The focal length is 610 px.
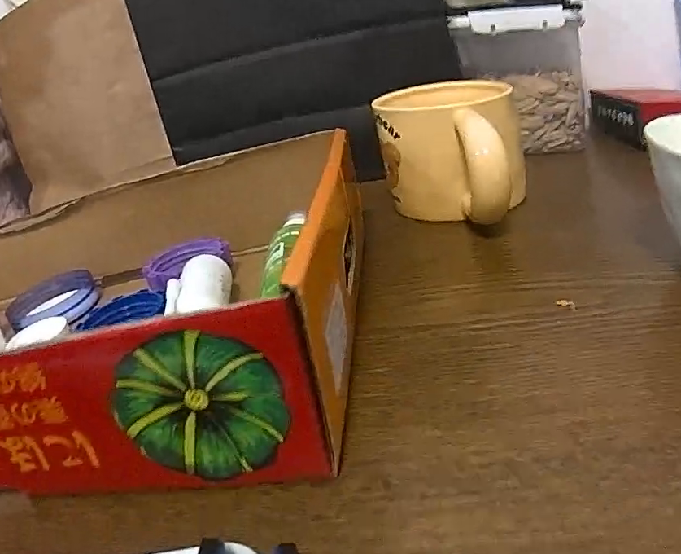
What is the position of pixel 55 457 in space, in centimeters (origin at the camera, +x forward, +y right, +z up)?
(19.5, -10.3, -6.3)

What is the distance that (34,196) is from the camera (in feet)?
2.009

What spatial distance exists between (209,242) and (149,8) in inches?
9.65

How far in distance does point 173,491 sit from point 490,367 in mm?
131

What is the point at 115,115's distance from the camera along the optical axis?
1.768 ft

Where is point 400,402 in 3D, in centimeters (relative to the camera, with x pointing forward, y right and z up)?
(22.5, 2.3, -4.7)

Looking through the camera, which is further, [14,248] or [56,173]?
[56,173]

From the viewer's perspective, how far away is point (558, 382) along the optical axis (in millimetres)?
217

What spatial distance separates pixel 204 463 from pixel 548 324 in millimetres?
157

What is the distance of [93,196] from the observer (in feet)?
1.279

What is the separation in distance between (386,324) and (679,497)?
0.510 feet

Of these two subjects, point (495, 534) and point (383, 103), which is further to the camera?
point (383, 103)

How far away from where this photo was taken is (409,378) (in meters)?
0.238

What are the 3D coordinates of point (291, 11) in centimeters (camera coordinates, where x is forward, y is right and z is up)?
(45.5, -3.1, 21.6)

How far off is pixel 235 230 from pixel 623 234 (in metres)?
0.241

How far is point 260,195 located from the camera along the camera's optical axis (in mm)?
382

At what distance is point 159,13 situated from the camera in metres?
0.467

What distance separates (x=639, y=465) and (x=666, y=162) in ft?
0.479

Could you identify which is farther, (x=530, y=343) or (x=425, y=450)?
(x=530, y=343)

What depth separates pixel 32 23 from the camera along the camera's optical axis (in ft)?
1.742

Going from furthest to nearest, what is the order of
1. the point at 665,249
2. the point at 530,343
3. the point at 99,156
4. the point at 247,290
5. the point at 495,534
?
the point at 99,156 > the point at 247,290 > the point at 665,249 > the point at 530,343 > the point at 495,534

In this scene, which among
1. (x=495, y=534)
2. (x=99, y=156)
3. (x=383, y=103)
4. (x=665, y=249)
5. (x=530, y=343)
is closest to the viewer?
(x=495, y=534)

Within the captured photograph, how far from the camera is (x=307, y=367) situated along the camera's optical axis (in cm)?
17.4
